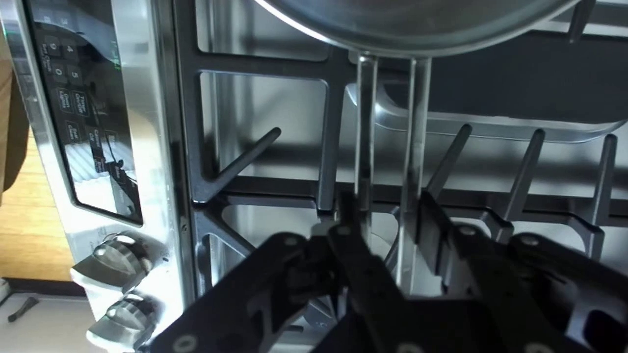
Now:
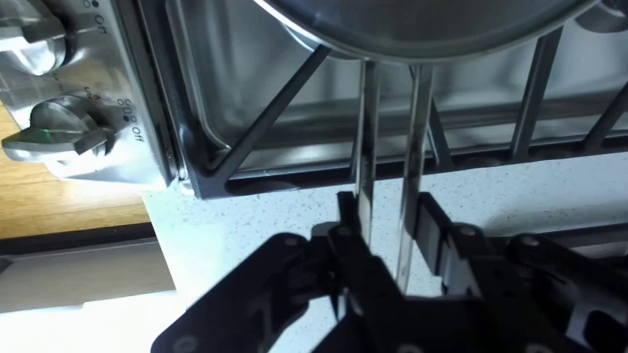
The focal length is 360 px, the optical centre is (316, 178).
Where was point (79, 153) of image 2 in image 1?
out of view
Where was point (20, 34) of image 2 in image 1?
[132, 345]
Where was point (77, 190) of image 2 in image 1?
hidden
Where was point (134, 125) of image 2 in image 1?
out of view
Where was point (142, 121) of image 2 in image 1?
out of view
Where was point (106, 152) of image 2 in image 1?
out of view
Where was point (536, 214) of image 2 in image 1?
out of view
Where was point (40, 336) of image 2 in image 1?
out of view
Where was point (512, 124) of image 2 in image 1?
out of view
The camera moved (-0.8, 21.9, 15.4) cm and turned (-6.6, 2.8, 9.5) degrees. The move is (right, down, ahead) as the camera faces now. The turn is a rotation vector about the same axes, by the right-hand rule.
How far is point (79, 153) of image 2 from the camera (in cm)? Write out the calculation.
In image 1: out of view, so can't triangulate
Depth ≈ 22.9 cm
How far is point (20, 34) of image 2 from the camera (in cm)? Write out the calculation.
In image 1: (132, 345)
Lens distortion: small
Without the rotation = (132, 345) rotated by (6.6, -2.8, -9.5) degrees = (146, 329)
Shift in y = 329 − 34 = 295 px
Pixels from centre = 329 − 178 = 151 px
Depth = (focal length × move down − pixels from centre × move ahead) ÷ shift = (360 × 21.9 − 151 × 15.4) ÷ 295 = (7884 − 2325.4) ÷ 295 = 5558.6 ÷ 295 = 18.8 cm
